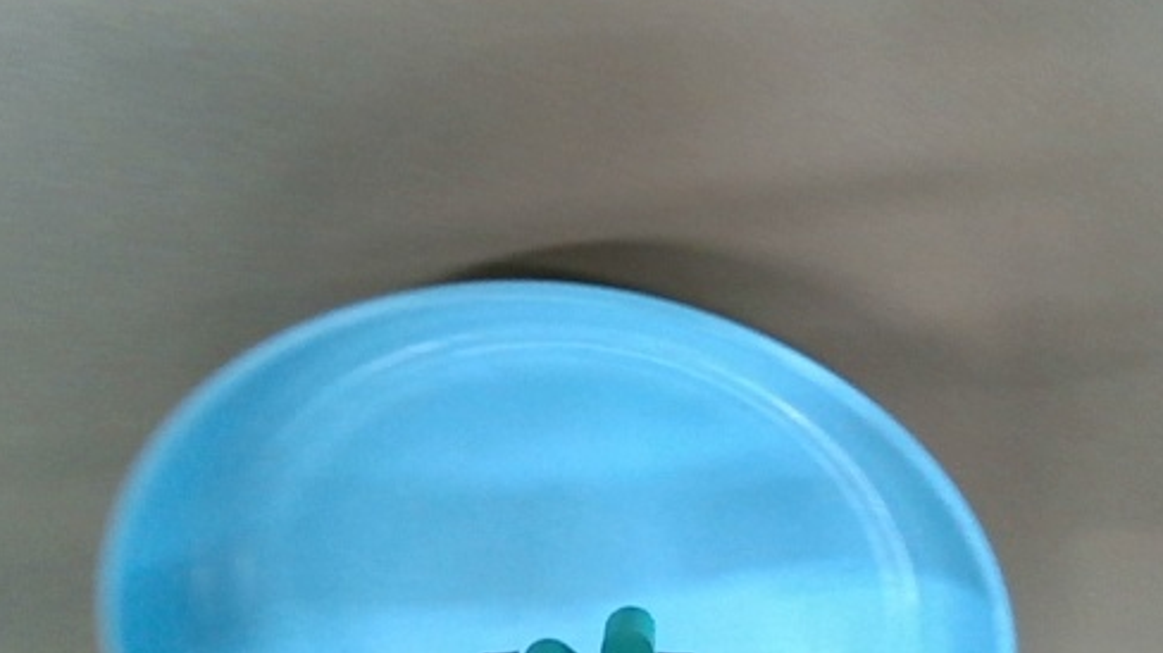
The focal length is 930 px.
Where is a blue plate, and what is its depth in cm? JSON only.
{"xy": [430, 480], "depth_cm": 20.1}
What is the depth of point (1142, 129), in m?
0.167
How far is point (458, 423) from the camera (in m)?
0.194
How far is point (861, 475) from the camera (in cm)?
18.9
